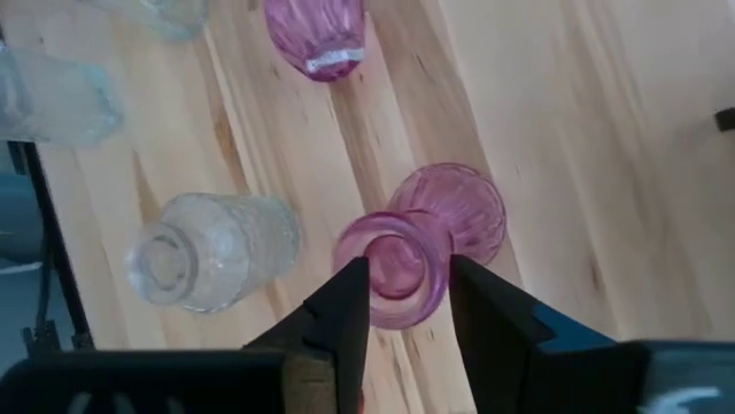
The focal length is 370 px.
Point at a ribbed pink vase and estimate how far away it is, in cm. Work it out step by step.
Position in the image: (315, 27)
Opposite edges: (272, 40), (363, 40)
Size in pixels = 363 - 272 = 91 px
Actual size: about 5.3 cm
Depth = focal length * actual size / size in pixels = 370 * 5.3 / 91 = 21.5 cm
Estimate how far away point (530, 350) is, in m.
0.059
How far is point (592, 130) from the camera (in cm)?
21.2
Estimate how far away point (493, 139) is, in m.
0.230
